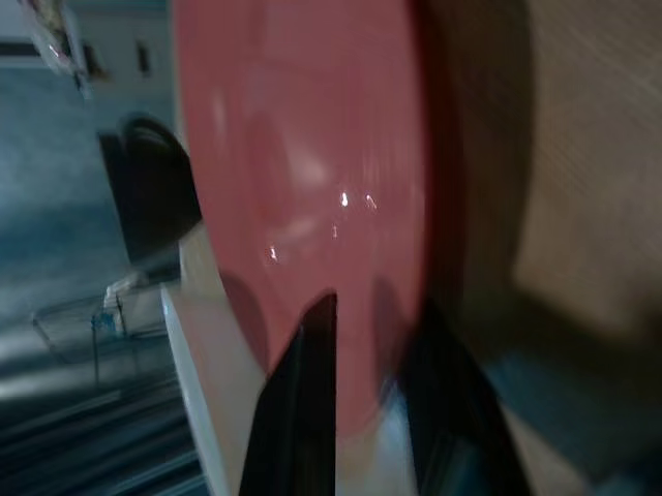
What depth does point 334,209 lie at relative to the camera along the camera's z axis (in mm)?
133

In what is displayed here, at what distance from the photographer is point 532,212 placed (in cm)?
7.9

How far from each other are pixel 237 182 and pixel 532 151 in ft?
0.501

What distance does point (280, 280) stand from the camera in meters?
0.191

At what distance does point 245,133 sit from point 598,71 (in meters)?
0.147

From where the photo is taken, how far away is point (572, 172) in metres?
0.075

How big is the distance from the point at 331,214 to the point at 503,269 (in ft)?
0.205

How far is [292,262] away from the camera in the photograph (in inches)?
6.96

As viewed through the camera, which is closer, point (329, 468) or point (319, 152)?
point (329, 468)

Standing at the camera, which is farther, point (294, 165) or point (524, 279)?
point (294, 165)

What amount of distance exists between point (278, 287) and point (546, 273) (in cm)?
13.1

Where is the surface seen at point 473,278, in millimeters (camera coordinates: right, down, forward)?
(30, 7, 92)

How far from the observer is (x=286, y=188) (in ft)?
0.546

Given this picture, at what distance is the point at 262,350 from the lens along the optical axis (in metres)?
0.191

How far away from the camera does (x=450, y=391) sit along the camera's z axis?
0.236 ft

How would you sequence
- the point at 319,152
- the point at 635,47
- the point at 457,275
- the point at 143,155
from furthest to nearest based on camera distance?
1. the point at 143,155
2. the point at 319,152
3. the point at 457,275
4. the point at 635,47

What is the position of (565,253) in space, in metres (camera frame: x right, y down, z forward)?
(0.042, 0.001, 0.077)

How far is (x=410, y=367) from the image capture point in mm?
82

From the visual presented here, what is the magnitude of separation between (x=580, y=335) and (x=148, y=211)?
0.246 m

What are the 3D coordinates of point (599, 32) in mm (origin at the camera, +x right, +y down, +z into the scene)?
(42, -34, 68)

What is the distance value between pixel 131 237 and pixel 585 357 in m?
0.252

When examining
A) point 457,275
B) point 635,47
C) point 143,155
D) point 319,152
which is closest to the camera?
point 635,47
